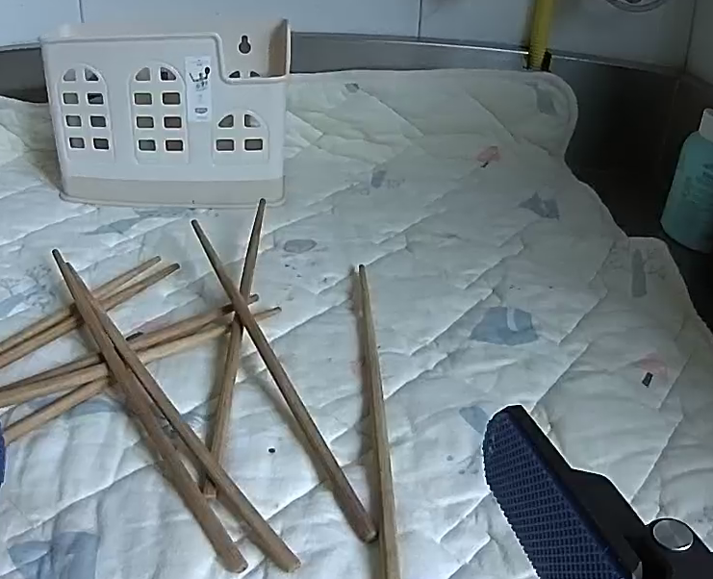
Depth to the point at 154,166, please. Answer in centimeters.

From where the picture was taken, the point at 154,166 is about 43.9 cm away.

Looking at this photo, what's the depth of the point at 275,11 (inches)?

The distance from the camera to the point at 275,11 is 20.1 in.

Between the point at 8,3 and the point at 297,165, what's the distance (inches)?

Measured point to point, the point at 8,3 and the point at 297,165 are 13.3 in apart.

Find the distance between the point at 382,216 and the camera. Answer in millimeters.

The point at 382,216 has a depth from the camera of 470 mm.

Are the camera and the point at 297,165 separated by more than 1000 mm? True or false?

false

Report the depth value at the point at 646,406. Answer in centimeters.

The z-distance from the camera to the point at 646,406 is 31.2 cm.

